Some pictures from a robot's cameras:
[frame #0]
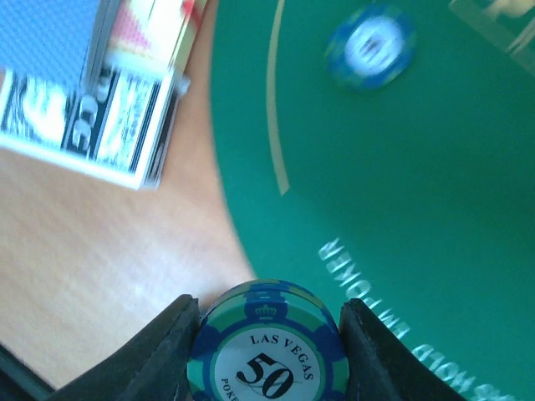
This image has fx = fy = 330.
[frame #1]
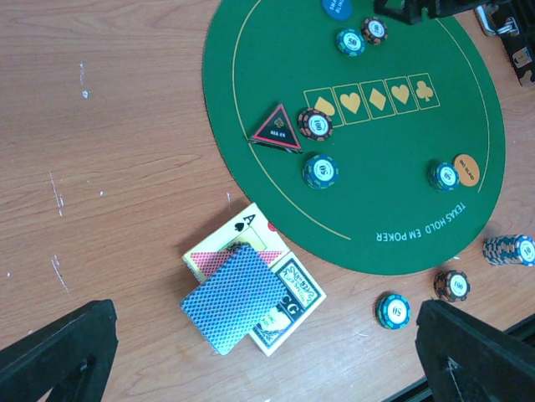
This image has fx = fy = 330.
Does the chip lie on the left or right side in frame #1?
Right
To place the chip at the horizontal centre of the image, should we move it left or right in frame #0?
Left
